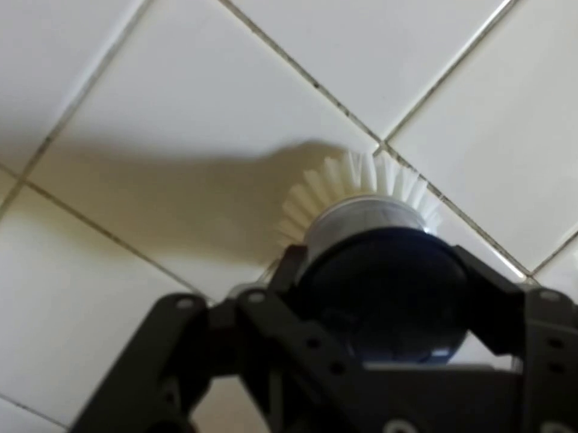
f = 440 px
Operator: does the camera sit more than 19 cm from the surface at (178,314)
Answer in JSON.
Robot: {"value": false}
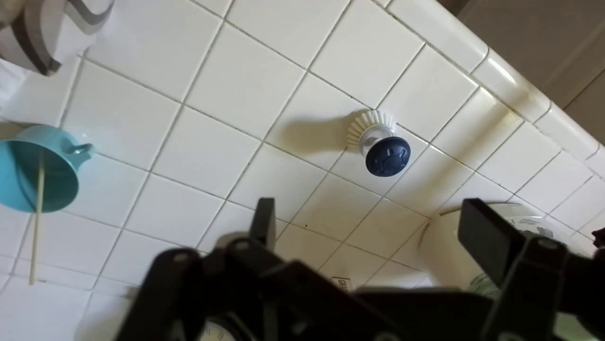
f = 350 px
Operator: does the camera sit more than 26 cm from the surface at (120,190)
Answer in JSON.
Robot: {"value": true}
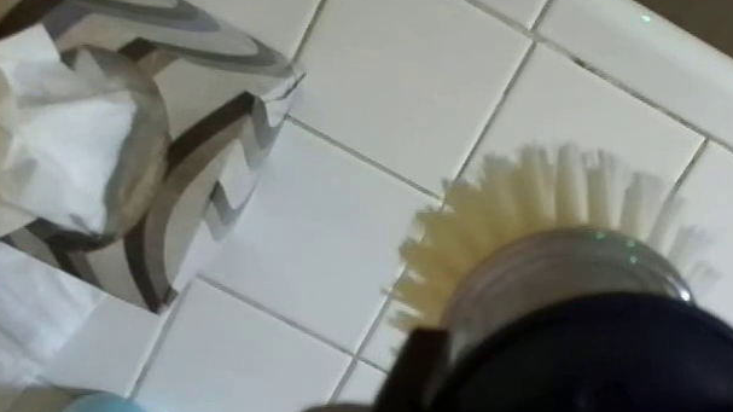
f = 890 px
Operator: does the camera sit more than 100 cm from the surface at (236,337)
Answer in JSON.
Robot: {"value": false}
